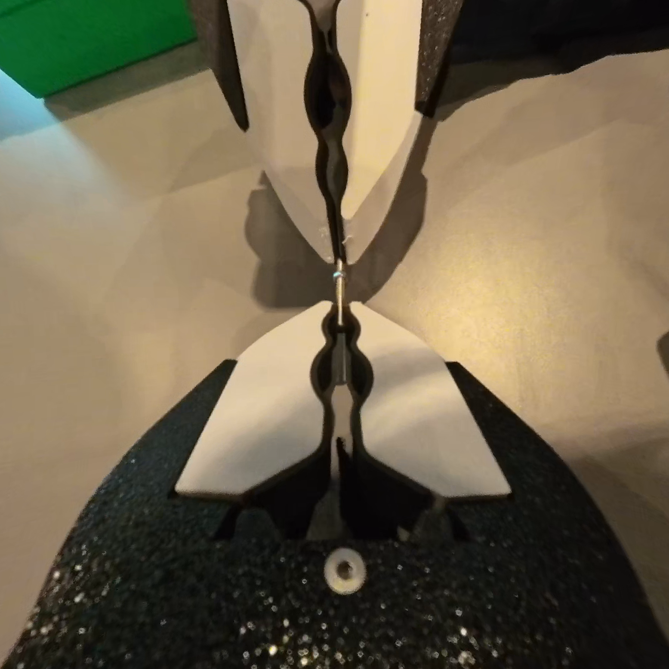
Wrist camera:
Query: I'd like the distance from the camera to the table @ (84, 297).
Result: About 199 millimetres
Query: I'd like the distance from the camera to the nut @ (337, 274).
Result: About 136 millimetres
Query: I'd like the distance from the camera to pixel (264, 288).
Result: About 175 millimetres
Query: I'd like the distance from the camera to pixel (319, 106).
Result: About 133 millimetres
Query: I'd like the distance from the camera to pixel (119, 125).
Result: About 247 millimetres
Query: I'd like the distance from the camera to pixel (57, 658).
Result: About 45 millimetres
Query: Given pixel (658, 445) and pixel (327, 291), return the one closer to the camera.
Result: Pixel (658, 445)
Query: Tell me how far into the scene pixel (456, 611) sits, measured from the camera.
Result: About 46 millimetres
